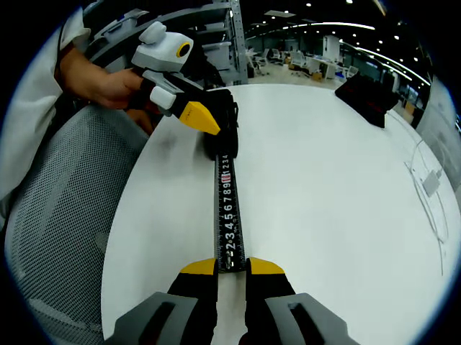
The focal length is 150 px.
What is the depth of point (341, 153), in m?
0.197
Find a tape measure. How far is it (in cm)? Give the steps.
Location: (227, 226)
Opposite edges: (214, 214), (239, 211)
Span in the image = sqrt((239 - 214)**2 + (214 - 211)**2) = 25 px
True span ~ 2.2 cm
Depth = focal length * true span / span in the image = 150 * 2.2 / 25 = 13.2 cm
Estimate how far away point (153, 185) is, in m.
0.191
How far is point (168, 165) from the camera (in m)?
0.211
